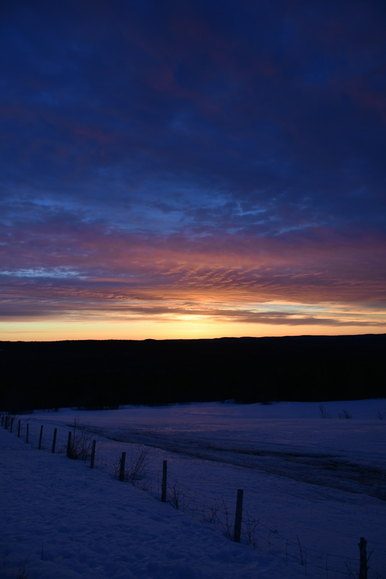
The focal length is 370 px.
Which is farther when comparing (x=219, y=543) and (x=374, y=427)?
(x=374, y=427)

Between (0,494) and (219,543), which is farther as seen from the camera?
(0,494)

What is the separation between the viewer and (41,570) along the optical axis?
19.6 feet

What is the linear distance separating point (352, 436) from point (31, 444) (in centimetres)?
1926

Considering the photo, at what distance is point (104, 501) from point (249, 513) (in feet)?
12.8

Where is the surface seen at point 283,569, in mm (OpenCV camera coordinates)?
(1618, 4986, 6652)

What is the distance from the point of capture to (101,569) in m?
6.30

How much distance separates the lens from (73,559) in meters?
6.56

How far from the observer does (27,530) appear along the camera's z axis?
772 centimetres

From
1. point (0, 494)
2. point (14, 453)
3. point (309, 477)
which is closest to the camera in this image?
point (0, 494)

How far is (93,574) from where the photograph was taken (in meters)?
6.12

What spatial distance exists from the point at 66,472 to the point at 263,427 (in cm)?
1960

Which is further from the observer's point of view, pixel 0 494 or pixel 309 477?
pixel 309 477

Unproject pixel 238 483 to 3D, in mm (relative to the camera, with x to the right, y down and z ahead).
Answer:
(1649, 6978, 13469)

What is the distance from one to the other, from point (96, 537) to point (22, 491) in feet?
14.9

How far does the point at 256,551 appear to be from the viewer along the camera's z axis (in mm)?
7266

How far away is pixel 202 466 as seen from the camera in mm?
16172

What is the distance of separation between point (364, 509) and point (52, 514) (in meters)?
8.67

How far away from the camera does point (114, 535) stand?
25.4ft

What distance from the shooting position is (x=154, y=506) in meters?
9.76

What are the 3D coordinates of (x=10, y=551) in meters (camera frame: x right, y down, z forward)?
(-3.26, 4.67, 6.68)

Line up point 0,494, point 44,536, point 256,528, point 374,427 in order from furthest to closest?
1. point 374,427
2. point 0,494
3. point 256,528
4. point 44,536

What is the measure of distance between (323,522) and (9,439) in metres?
20.1
